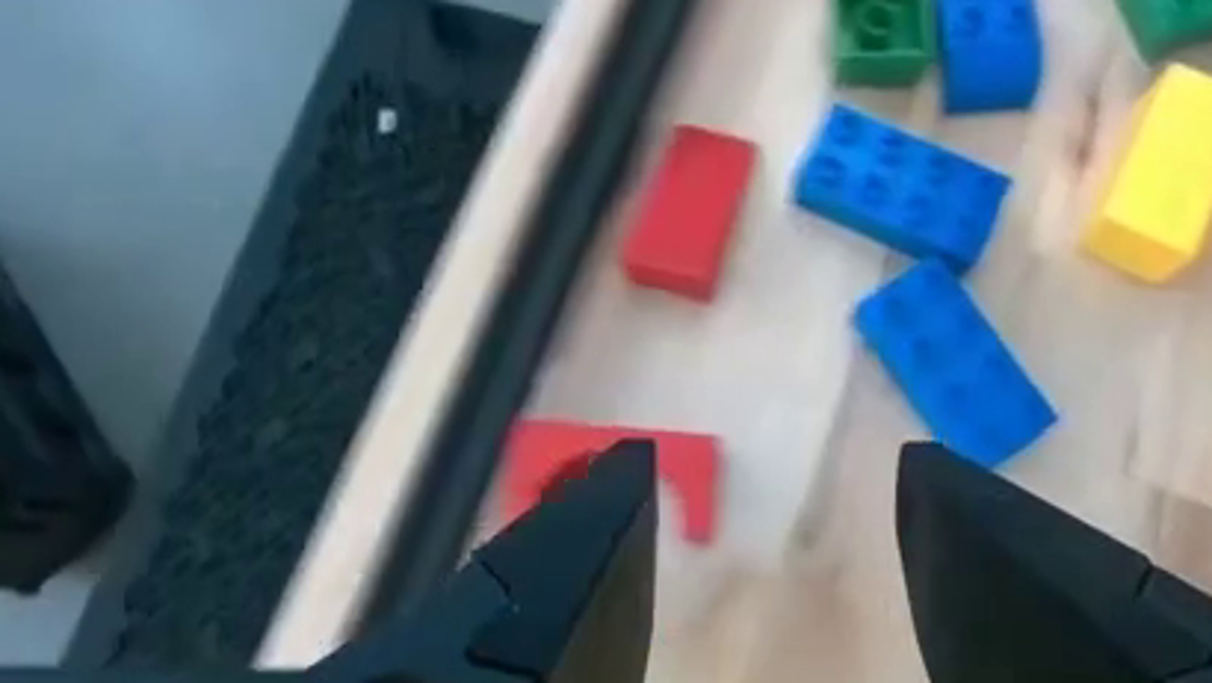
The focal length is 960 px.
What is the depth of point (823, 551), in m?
0.297
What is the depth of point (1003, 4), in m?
0.324
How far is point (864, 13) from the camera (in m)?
0.321
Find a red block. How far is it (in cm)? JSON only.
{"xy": [690, 214], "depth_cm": 31.1}
